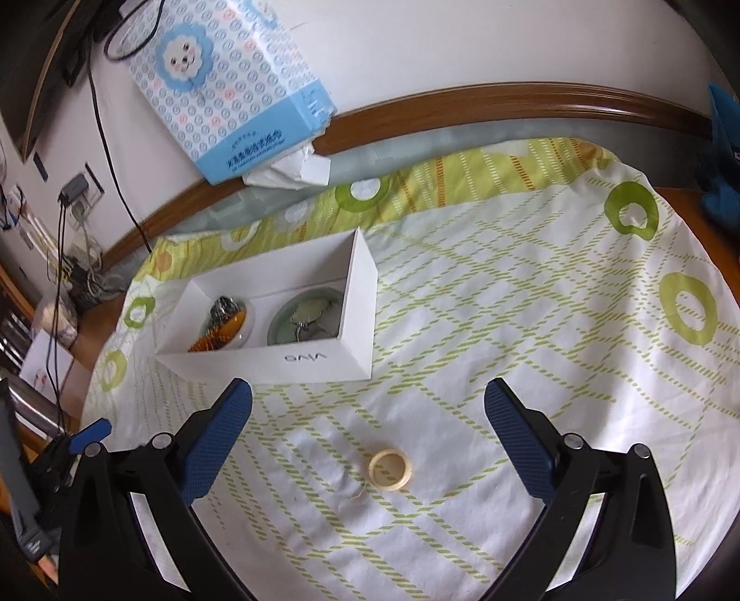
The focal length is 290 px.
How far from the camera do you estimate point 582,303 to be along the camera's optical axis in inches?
5.80

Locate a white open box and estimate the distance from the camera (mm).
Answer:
(319, 363), 158 mm

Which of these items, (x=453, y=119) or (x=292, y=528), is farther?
(x=453, y=119)

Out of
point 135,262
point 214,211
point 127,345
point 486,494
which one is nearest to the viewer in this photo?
point 486,494

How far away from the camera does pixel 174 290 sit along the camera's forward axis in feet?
1.134

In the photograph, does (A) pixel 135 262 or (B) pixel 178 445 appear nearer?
(B) pixel 178 445

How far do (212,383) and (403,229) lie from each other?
0.217 meters

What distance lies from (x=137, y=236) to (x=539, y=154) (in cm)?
63.1

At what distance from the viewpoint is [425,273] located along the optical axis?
0.213m

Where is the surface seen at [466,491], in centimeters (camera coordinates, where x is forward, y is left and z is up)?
(10.8, -4.7, -9.0)

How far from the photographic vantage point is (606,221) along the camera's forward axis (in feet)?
0.581

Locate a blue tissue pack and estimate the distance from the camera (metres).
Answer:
(230,88), 0.183 metres

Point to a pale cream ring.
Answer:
(392, 469)

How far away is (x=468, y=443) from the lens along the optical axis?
12.5 centimetres

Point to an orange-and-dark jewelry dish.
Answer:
(227, 328)

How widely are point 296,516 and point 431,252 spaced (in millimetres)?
211

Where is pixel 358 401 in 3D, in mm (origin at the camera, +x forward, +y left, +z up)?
(161, 6, -58)

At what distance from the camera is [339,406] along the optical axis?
0.162 meters

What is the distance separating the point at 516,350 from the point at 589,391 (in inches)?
2.02

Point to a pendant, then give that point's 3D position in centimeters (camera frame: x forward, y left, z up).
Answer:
(307, 315), at (20.1, 4.4, -0.9)

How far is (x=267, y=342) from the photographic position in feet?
0.722

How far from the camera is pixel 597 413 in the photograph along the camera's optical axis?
0.100 meters
